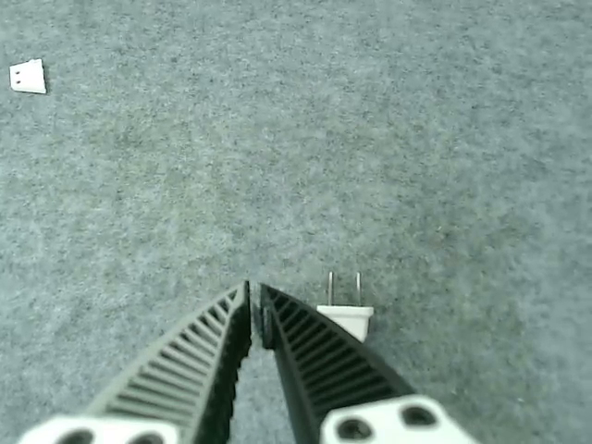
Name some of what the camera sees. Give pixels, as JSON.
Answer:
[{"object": "small white two-prong plug", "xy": [344, 319]}]

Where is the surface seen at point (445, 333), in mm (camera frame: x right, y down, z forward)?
(67, 50, 179)

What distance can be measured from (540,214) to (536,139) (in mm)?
42

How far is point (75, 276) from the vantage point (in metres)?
0.189

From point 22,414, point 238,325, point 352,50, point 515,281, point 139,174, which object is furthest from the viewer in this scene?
point 352,50

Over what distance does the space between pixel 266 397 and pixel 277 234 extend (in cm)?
6.9

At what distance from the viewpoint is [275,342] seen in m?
0.112

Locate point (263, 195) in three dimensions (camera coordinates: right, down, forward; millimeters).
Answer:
(-11, -10, 204)

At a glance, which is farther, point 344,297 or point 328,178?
point 328,178

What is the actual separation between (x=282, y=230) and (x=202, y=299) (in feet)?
0.156

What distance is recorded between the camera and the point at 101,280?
0.617ft

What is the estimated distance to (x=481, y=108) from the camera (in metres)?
0.225

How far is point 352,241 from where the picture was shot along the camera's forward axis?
19.5cm

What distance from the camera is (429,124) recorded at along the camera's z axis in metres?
0.221

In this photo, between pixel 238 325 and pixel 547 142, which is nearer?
pixel 238 325

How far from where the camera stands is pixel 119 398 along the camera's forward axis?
3.32 inches

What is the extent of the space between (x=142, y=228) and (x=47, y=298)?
4.9cm

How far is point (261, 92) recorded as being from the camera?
0.750ft
